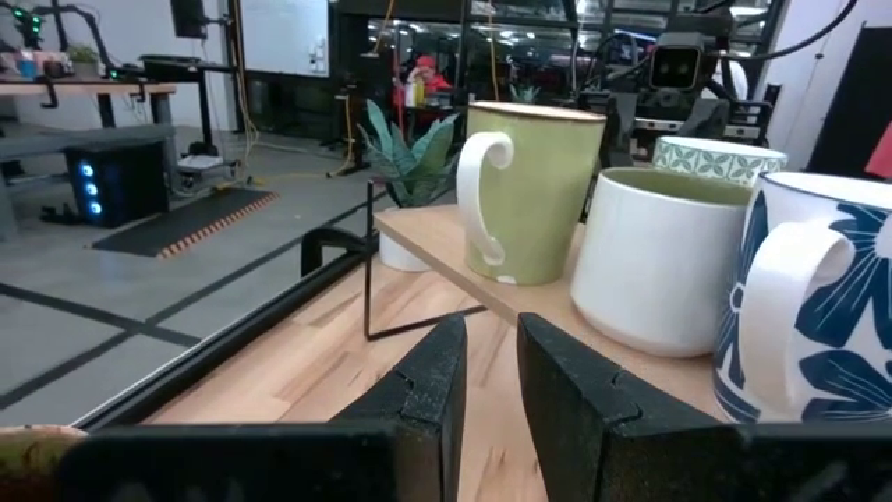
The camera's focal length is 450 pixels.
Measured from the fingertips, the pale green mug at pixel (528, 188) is 20 centimetres away.
